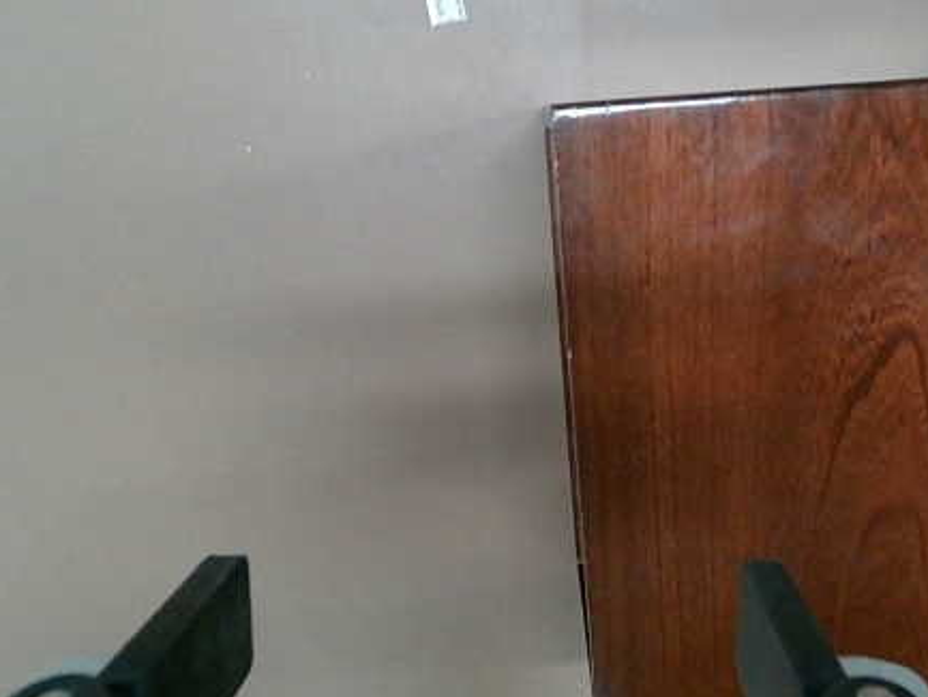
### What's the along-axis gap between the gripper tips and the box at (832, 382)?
Approximately 22.3 cm.

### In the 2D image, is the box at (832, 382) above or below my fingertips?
The box at (832, 382) appears above the fingertips in the 2D image.

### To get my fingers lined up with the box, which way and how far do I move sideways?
Just about 14.2 cm to the right.

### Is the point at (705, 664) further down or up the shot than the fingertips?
In the shot, the point at (705, 664) appears further down.

